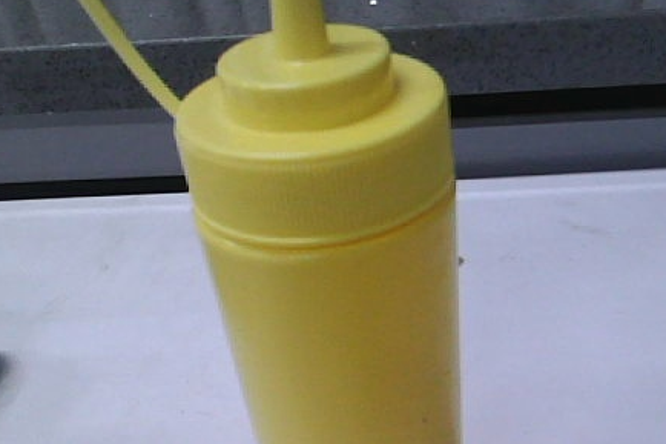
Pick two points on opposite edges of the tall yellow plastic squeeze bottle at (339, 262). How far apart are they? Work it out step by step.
Physical size ≈ 6.0 cm
Edge pixels: (217, 285), (453, 242)
Apparent size = √((453 - 217)² + (285 - 242)²) = 240 px
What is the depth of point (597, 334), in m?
0.35
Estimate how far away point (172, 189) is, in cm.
50.0
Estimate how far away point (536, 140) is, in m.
0.47
